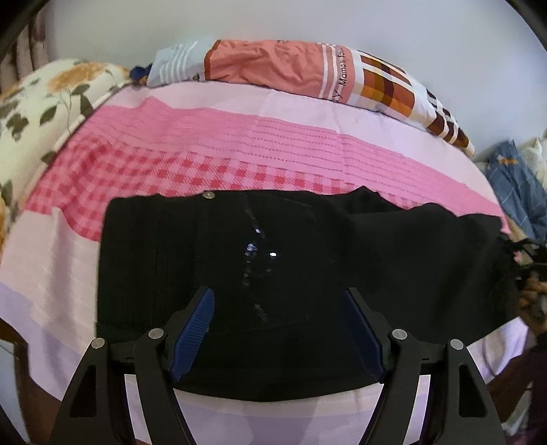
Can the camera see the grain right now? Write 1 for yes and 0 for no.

0

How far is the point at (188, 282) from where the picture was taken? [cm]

The camera sees the point at (188, 282) at a depth of 15.8cm.

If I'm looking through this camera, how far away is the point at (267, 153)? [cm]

The distance from the camera to the point at (267, 153) is 30.2cm.

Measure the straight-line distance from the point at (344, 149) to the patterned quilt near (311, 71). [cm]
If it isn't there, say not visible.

The segment joining the point at (344, 149) and the patterned quilt near (311, 71) has a length of 22.9cm.

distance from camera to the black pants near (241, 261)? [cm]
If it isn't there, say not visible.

From the lens, the black pants near (241, 261) is about 17.7cm away.

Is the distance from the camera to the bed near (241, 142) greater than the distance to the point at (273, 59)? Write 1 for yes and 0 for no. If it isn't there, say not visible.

0

